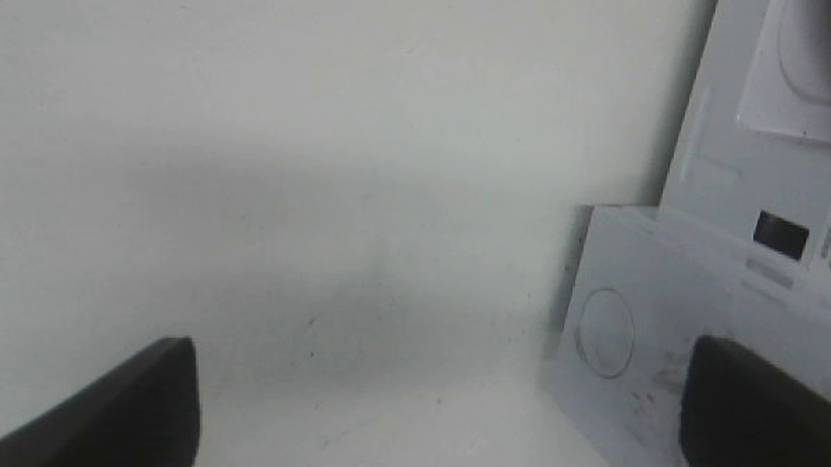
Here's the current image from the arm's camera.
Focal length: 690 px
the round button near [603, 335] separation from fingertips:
0.181 m
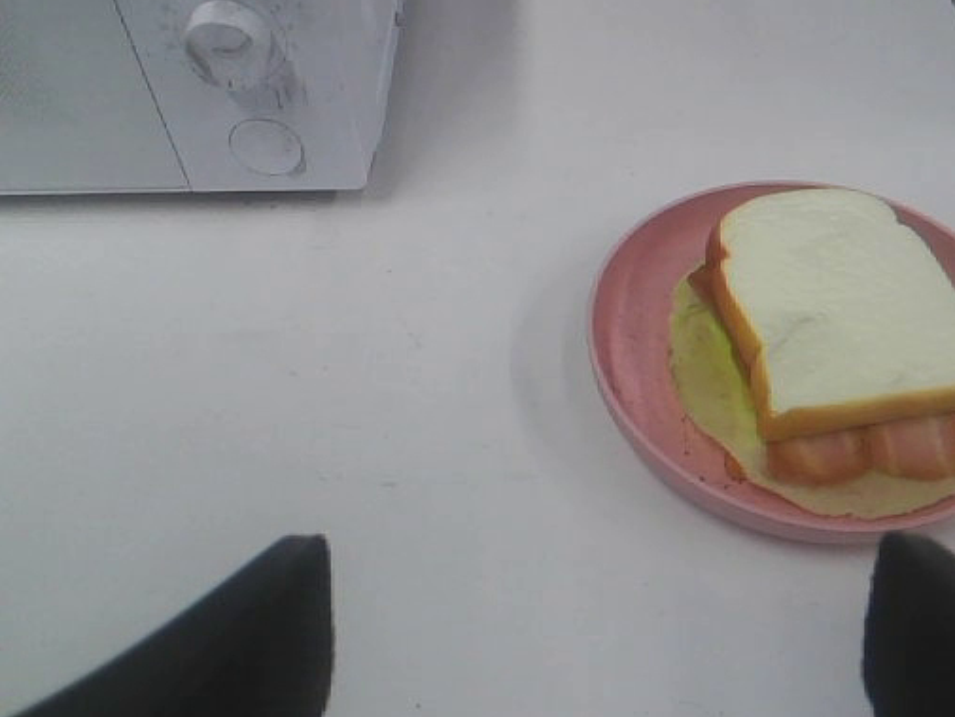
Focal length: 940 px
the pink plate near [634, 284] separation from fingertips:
0.358 m
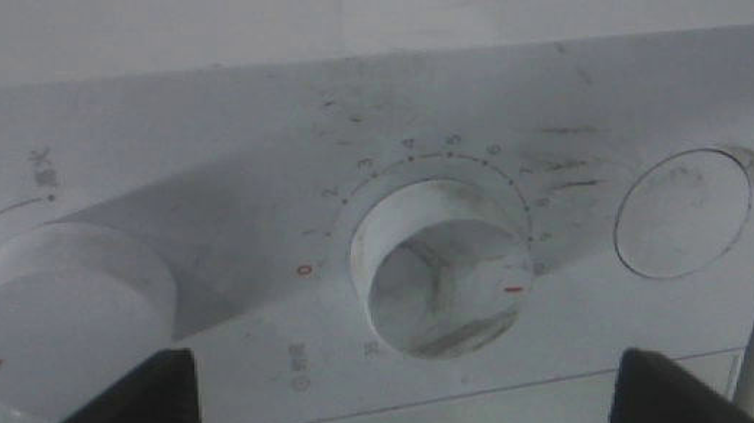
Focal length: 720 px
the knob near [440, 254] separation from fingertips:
0.035 m
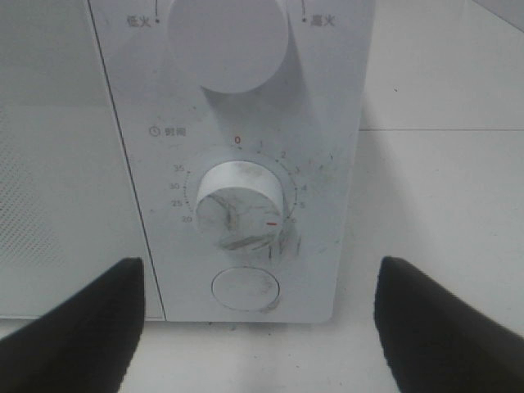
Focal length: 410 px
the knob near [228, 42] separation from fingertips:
0.073 m
